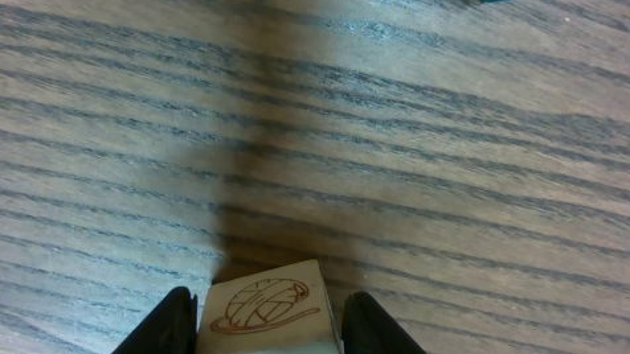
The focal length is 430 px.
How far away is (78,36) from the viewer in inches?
3.67

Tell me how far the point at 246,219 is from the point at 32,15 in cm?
7.0

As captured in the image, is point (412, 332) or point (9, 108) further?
point (412, 332)

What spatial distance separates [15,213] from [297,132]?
0.075m

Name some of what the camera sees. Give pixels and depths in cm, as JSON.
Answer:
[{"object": "brown drawing", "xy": [264, 303], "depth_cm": 9.8}]

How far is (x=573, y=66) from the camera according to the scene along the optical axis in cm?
10.7

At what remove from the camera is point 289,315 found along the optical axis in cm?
9.2

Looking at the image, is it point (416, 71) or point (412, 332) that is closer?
point (416, 71)

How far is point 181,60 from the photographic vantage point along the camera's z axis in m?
0.097

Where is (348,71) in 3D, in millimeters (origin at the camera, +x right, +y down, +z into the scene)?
(8, -25, 102)

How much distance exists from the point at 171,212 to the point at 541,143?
0.315 feet

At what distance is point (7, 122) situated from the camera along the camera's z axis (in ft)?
0.319

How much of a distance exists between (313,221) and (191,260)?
0.112 feet

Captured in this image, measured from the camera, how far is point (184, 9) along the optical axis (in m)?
0.094

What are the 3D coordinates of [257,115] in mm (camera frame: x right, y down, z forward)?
(-14, -15, 103)

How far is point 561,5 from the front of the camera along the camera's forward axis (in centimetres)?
10.3

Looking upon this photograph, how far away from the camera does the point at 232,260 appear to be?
11.4 centimetres
